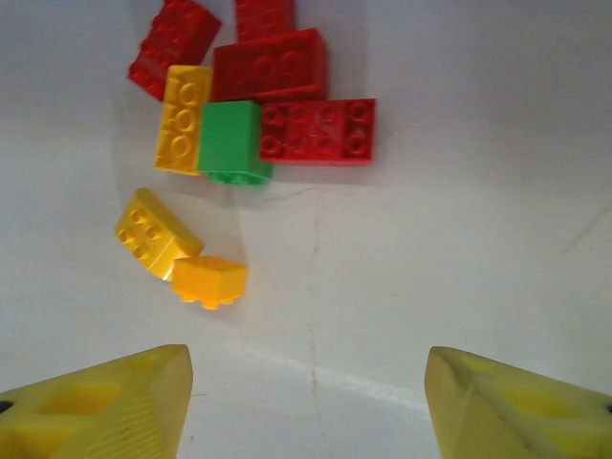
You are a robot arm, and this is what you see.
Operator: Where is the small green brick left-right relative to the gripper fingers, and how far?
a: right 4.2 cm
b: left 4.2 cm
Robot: b
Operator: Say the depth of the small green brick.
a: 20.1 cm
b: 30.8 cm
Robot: a
